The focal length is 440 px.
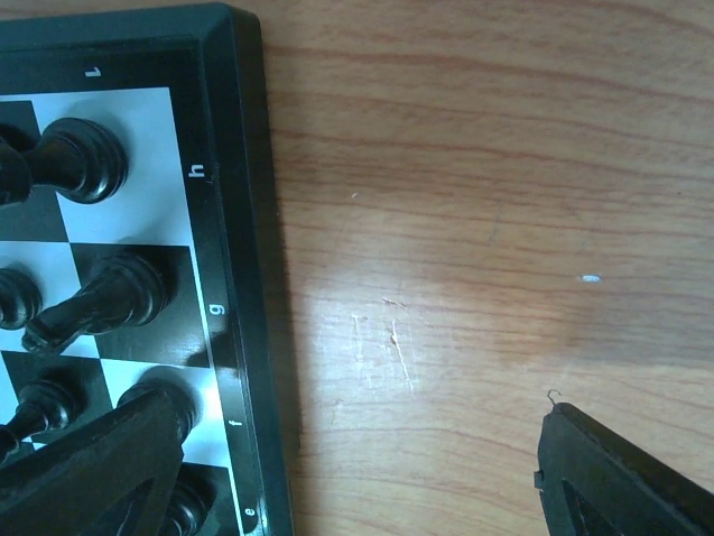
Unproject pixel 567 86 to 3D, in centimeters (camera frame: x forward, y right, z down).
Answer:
(8.8, 4.3, -3.7)

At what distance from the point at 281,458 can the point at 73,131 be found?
0.302 feet

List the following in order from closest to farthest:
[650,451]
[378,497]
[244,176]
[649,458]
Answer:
[649,458] → [244,176] → [650,451] → [378,497]

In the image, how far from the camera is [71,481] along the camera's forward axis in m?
0.061

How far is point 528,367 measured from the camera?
11.1 centimetres

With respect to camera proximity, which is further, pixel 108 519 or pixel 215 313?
pixel 215 313

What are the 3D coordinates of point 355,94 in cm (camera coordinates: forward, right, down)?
(9.6, 0.0, -3.8)

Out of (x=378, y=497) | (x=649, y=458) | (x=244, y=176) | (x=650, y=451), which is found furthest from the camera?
(x=378, y=497)

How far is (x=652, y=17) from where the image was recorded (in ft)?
0.267

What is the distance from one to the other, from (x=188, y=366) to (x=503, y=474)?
0.092 m

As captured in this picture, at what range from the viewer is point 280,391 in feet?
0.377

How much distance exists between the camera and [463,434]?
0.122 metres

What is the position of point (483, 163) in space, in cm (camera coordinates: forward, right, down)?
(9.6, 2.8, -2.3)

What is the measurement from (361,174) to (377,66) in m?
0.023

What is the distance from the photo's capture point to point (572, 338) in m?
0.106

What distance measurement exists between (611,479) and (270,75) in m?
0.100

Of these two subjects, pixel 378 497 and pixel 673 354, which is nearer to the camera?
pixel 673 354

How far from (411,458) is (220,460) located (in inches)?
2.14

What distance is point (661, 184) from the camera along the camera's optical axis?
0.091 m

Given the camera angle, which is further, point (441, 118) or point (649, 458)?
point (441, 118)

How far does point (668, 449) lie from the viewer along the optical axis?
0.112m

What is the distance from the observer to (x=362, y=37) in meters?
0.092

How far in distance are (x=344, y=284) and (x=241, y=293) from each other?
2.6 centimetres
